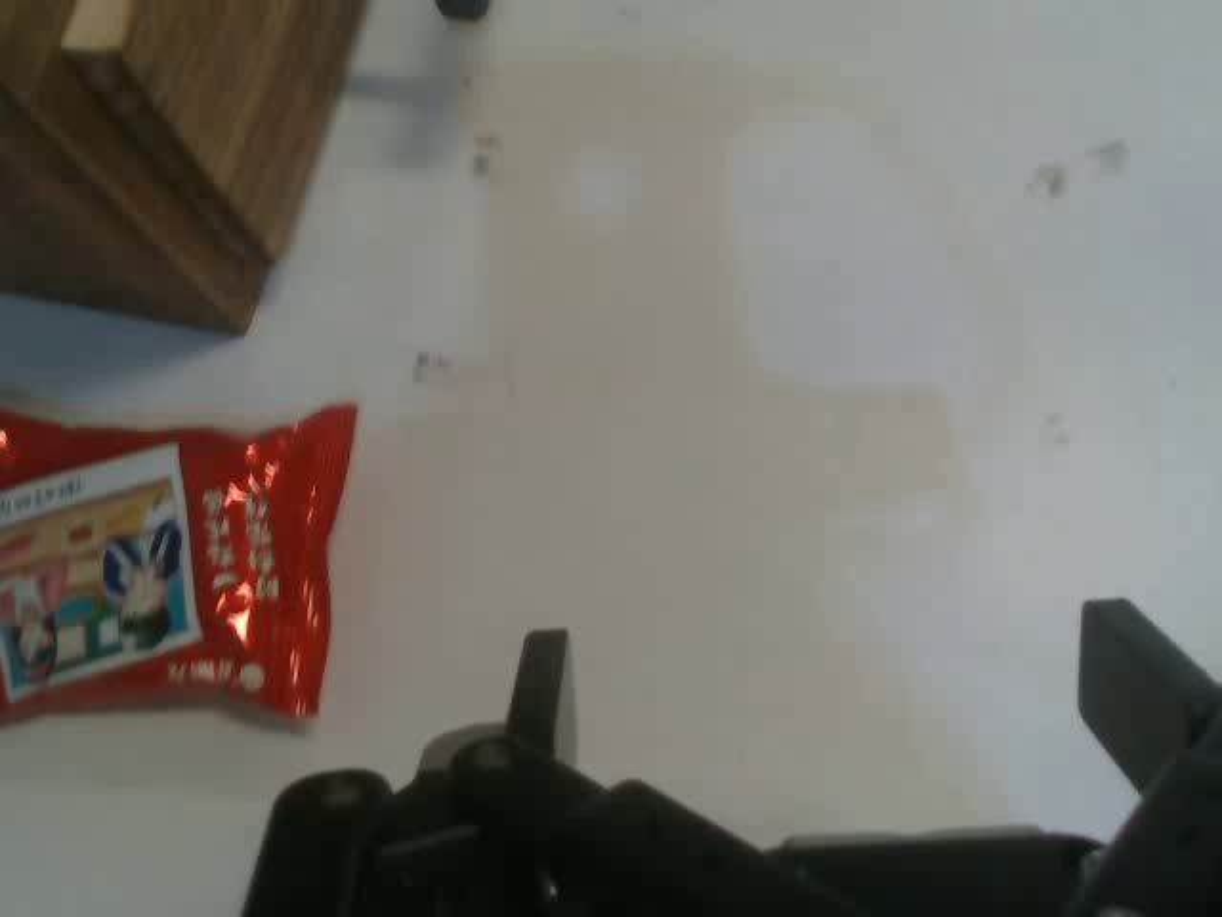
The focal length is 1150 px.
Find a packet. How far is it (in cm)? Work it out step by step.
Pixel: (163, 554)
Endpoints: (177, 429), (179, 693)
Apparent span = sqrt((179 - 177)^2 + (693 - 429)^2) = 264 px
True span: about 7.4 cm
Distance = focal length * true span / apparent span = 1150 * 7.4 / 264 = 32.2 cm
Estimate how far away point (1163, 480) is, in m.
0.328
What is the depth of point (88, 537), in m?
0.317
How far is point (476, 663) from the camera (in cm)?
32.2
